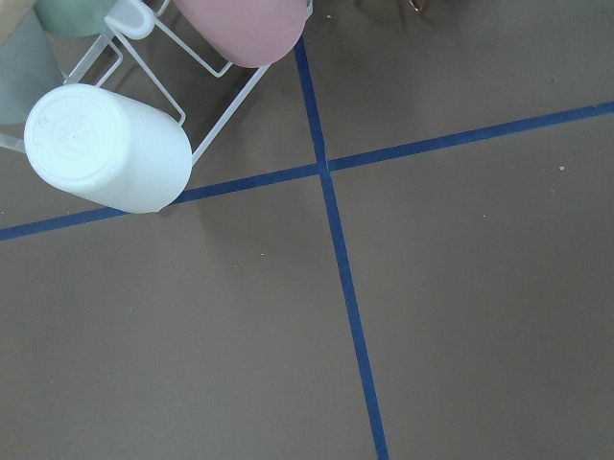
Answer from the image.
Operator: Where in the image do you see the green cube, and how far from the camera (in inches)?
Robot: The camera can't see the green cube from here.
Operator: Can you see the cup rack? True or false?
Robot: true
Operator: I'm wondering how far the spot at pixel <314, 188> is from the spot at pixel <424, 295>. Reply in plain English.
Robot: Straight-line distance, the spot at pixel <424, 295> to the spot at pixel <314, 188>: 5.2 inches.
